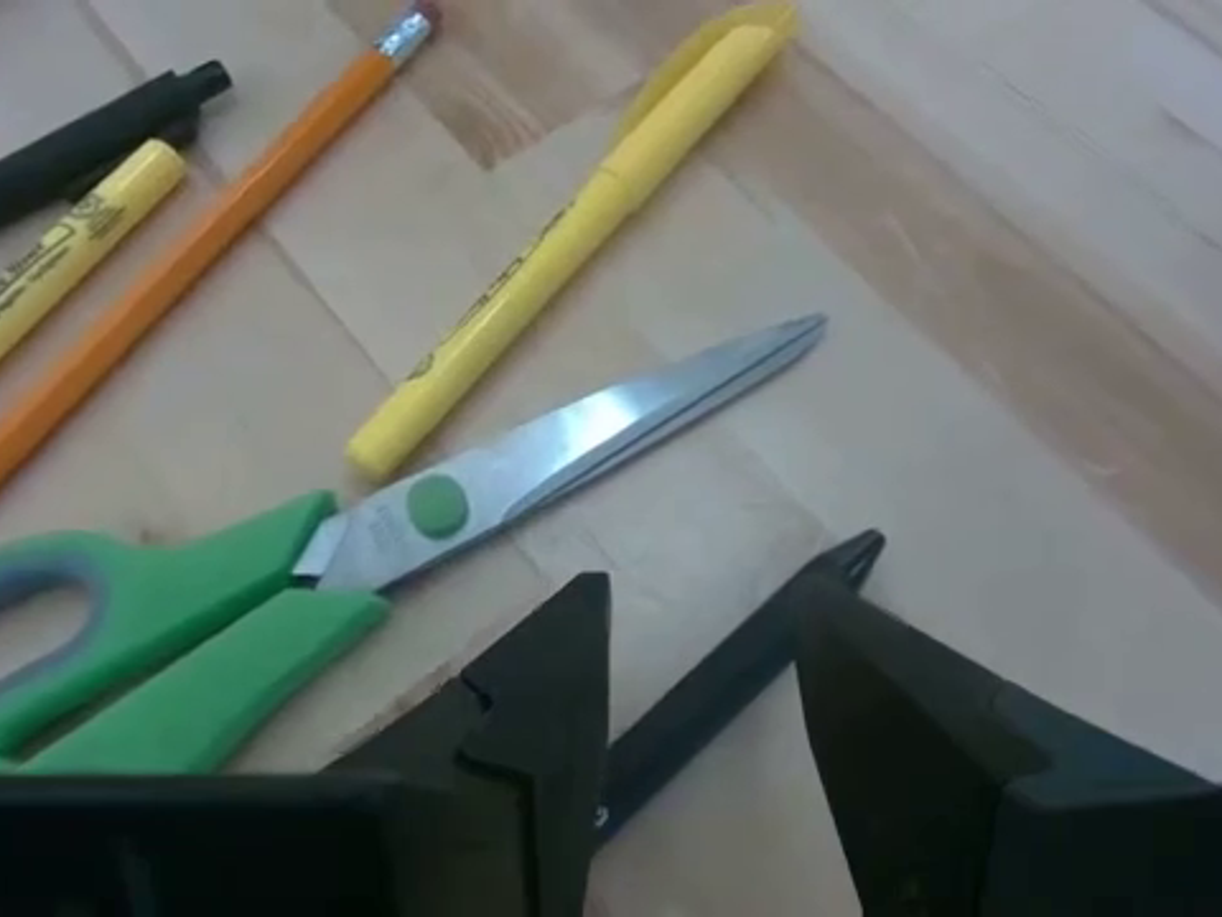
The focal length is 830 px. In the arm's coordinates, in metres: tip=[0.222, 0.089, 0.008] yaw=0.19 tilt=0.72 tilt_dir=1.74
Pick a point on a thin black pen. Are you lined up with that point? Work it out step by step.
Thin black pen: pixel (726, 683)
Going straight down, the gripper lands at: (683, 641)
Offset right in the picture ≈ 0.007 m
Offset up in the picture ≈ -0.007 m
Picture right, in the arm's axes = (cos(yaw), sin(yaw)) = (cos(0.19), sin(0.19)) = (0.982, 0.189)
Picture up, in the arm's axes = (-sin(yaw), cos(yaw)) = (-0.189, 0.982)
Move = offset right × picture right + offset up × picture up = 0.007 × (0.982, 0.189) + (-0.007) × (-0.189, 0.982) = (0.008, -0.006) m
Target = tip + move = (0.222, 0.089) + (0.008, -0.006) = (0.230, 0.083) m
Distance to move = √(0.008² + (-0.006)²) = 0.010 m
Lined up (within 0.02 m)? 0.010 < 0.02, so yes
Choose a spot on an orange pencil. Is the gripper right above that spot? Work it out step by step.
Orange pencil: pixel (141, 281)
Going straight down, the gripper lands at: (683, 641)
Offset right in the picture ≈ -0.104 m
Offset up in the picture ≈ 0.067 m
Picture right, in the arm's axes = (cos(yaw), sin(yaw)) = (cos(0.19), sin(0.19)) = (0.982, 0.189)
Picture up, in the arm's axes = (-sin(yaw), cos(yaw)) = (-0.189, 0.982)
Move = offset right × picture right + offset up × picture up = -0.104 × (0.982, 0.189) + 0.067 × (-0.189, 0.982) = (-0.115, 0.046) m
Target = tip + move = (0.222, 0.089) + (-0.115, 0.046) = (0.107, 0.135) m
Distance to move = √((-0.115)² + 0.046²) = 0.124 m
Lined up (within 0.02 m)? 0.124 ≥ 0.02, so no
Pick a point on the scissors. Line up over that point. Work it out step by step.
Scissors: pixel (141, 638)
Going straight down, the gripper lands at: (683, 641)
Offset right in the picture ≈ -0.086 m
Offset up in the picture ≈ -0.002 m
Picture right, in the arm's axes = (cos(yaw), sin(yaw)) = (cos(0.19), sin(0.19)) = (0.982, 0.189)
Picture up, in the arm's axes = (-sin(yaw), cos(yaw)) = (-0.189, 0.982)
Move = offset right × picture right + offset up × picture up = -0.086 × (0.982, 0.189) + (-0.002) × (-0.189, 0.982) = (-0.084, -0.018) m
Target = tip + move = (0.222, 0.089) + (-0.084, -0.018) = (0.138, 0.071) m
Distance to move = √((-0.084)² + (-0.018)²) = 0.086 m
Lined up to begin with (within 0.02 m)? 0.086 ≥ 0.02, so no
